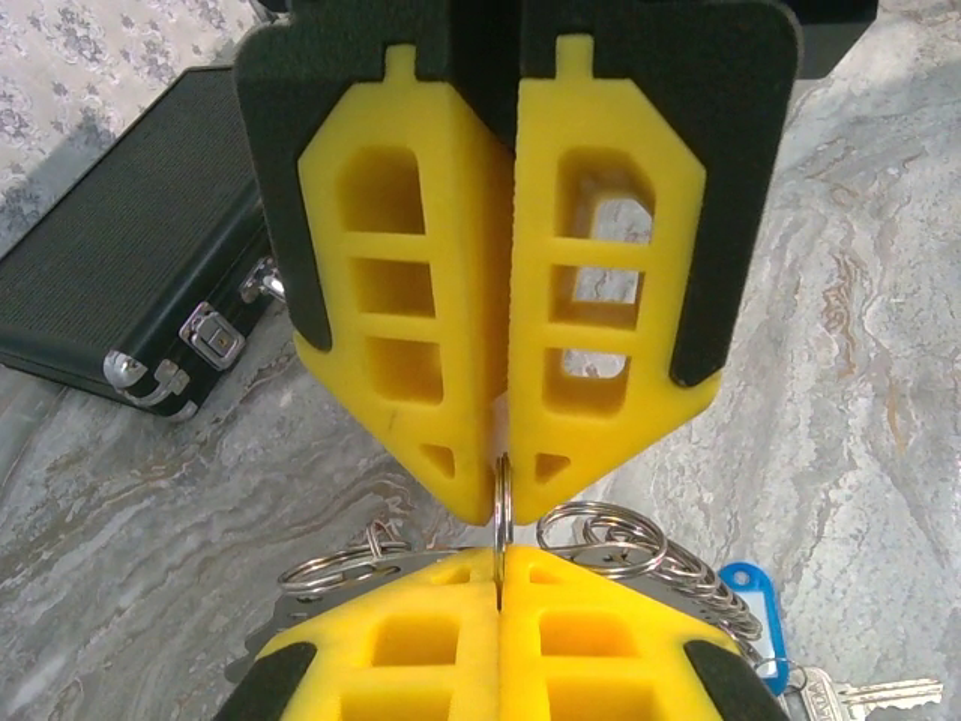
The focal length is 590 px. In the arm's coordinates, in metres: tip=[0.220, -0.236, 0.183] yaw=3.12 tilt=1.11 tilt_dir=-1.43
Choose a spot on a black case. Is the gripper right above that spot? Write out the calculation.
Black case: pixel (131, 299)
Going straight down, the gripper lands at: (630, 706)
Offset right in the image: about -0.254 m
Offset up in the image: about 0.209 m
Image right, in the arm's axes = (cos(yaw), sin(yaw)) = (cos(3.12), sin(3.12)) = (-1.000, 0.022)
Image up, in the arm's axes = (-sin(yaw), cos(yaw)) = (-0.022, -1.000)
Move = offset right * image right + offset up * image up = -0.254 * (-1.000, 0.022) + 0.209 * (-0.022, -1.000) = (0.249, -0.215) m
Goal = tip + move = (0.220, -0.236) + (0.249, -0.215) = (0.469, -0.451) m
Length of the move = sqrt(0.249^2 + (-0.215)^2) = 0.329 m
Lined up (within 0.02 m)? 0.329 >= 0.02, so no
